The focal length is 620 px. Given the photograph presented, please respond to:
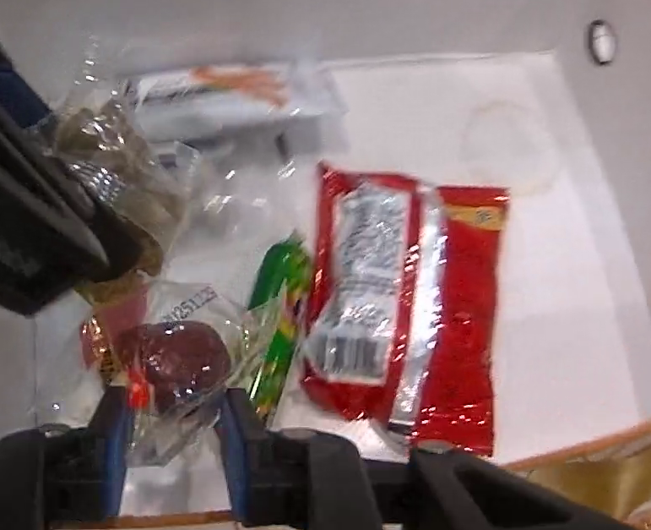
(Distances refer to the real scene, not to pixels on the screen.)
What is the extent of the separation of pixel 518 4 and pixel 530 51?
0.134 feet

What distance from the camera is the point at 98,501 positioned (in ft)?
0.278

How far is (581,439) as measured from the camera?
252 mm

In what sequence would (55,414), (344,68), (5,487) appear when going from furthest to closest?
(344,68), (55,414), (5,487)

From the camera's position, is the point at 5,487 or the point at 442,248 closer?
the point at 5,487

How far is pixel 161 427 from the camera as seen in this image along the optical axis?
127mm

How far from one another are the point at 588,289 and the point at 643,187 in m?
0.054

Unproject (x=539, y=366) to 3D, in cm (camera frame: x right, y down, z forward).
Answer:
(9.5, 4.3, 26.3)

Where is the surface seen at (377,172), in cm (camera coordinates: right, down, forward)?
(2.5, -4.2, 29.0)

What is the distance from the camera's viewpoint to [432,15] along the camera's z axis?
0.287 m

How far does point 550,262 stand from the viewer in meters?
0.283

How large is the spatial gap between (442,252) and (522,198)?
0.213ft

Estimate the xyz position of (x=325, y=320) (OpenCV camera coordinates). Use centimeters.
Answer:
(0.0, 2.1, 23.9)

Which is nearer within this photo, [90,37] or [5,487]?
[5,487]

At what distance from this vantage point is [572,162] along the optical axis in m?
0.305

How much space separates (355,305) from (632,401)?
0.140 meters

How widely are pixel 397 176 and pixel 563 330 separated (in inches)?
4.03

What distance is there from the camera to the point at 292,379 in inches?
9.66

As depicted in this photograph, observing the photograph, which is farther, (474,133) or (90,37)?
(474,133)

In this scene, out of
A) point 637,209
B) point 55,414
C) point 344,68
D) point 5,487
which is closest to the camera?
point 5,487

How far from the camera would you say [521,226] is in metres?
0.289

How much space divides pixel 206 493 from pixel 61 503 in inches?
6.09

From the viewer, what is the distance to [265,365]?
24.2cm
